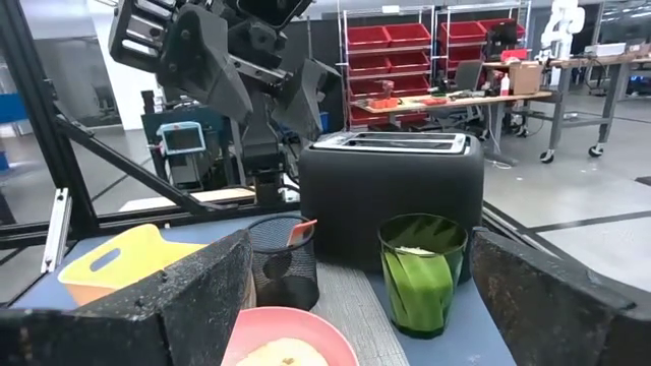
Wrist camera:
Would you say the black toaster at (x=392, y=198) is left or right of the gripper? right
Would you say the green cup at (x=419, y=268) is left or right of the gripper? right
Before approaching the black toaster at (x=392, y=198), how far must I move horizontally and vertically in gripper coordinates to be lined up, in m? right 0.066 metres / down 0.097 metres
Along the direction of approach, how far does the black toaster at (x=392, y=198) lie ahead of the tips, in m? 0.264 metres
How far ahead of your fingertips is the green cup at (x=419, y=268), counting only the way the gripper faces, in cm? 16.9 centimetres
